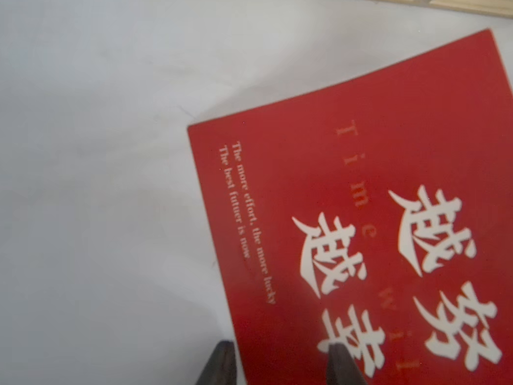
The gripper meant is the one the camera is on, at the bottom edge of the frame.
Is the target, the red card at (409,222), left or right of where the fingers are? Right
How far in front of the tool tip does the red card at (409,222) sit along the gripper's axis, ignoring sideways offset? 1.2 centimetres
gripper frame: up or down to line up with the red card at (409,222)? Up
